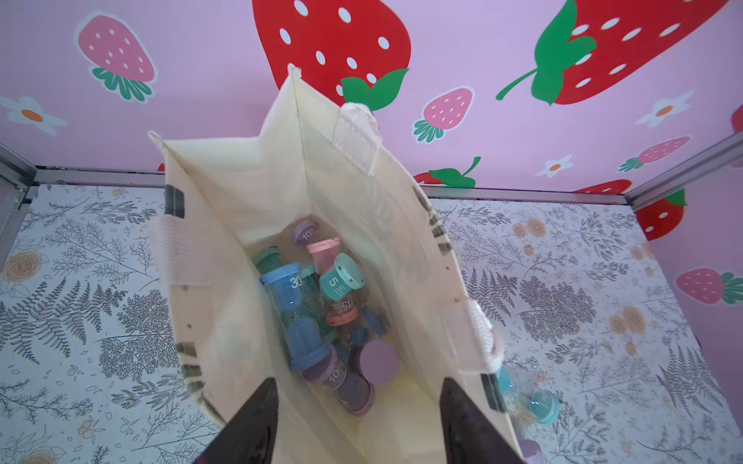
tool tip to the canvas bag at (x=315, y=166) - 200 mm
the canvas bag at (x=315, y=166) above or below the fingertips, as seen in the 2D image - above
